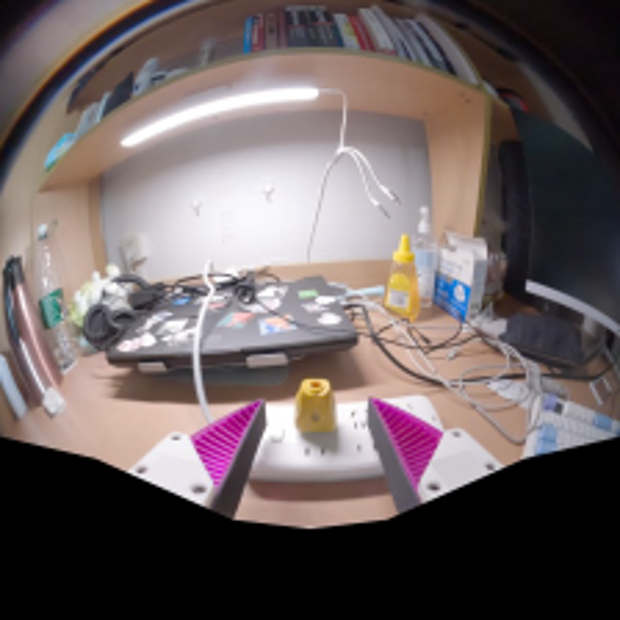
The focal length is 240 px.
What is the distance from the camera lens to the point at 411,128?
54.0 cm

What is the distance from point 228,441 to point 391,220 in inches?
27.92

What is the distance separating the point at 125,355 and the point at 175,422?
0.373 feet

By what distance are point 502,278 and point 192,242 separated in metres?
0.823

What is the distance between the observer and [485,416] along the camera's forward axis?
19.2 centimetres

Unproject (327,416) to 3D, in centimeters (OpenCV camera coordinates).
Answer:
(1.4, 8.3, 17.5)

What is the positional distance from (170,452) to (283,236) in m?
0.647

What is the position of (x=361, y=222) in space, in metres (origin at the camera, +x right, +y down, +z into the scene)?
(0.146, -0.250, 0.659)

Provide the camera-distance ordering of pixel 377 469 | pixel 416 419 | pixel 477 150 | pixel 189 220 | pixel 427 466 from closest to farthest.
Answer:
pixel 427 466 → pixel 416 419 → pixel 377 469 → pixel 477 150 → pixel 189 220

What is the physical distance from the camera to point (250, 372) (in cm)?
30.7

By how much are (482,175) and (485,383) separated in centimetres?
35.0

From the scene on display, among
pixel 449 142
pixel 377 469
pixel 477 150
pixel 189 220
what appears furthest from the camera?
pixel 189 220

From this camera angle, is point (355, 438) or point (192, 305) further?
point (192, 305)

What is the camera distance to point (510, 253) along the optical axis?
0.492m

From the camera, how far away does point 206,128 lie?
19.69 inches

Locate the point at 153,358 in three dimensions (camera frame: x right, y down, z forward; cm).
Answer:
(-19.4, 6.1, 24.9)

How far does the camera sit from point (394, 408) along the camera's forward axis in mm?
125

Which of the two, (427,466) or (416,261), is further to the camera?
(416,261)

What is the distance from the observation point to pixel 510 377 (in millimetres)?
231

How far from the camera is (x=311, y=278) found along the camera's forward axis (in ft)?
1.571

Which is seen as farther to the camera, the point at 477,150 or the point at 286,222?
the point at 286,222

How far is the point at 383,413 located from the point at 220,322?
0.264 m

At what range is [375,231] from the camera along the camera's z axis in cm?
67.2
